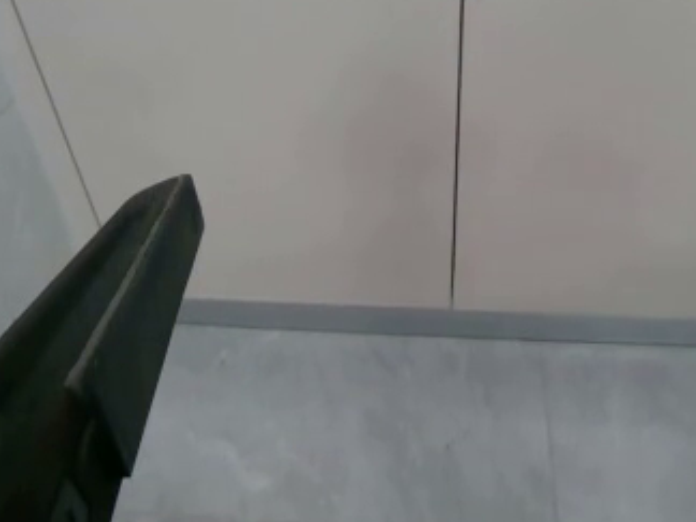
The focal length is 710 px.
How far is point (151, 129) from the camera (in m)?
0.714
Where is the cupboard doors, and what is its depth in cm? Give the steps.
Position in the image: (241, 67)
Opposite edges: (44, 68), (456, 68)
Size in the image = 456 - 44 = 412 px
Actual size ≈ 39.2 cm
Distance from the camera = focal length × actual size / size in the image = 710 × 39.2 / 412 = 67.6 cm
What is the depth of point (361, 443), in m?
0.883
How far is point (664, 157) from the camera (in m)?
0.712
